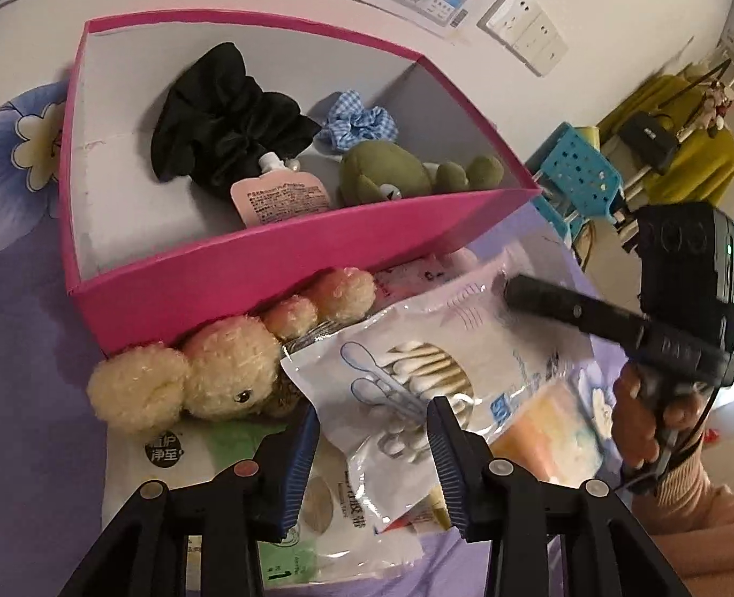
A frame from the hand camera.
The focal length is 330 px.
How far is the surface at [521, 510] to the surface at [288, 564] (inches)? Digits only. 3.6
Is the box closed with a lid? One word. No
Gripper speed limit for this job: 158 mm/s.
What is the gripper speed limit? The gripper speed limit is 158 mm/s.
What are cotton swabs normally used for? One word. Cleaning
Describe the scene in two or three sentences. An open pink box on a purple floral surface holds scrunchies, a small pouch and a green plush. In front of it are a cream plush and several packages, including a bag of cotton swabs. Black gripper jaws are in the foreground, and a person's hand holds another black device at the right.
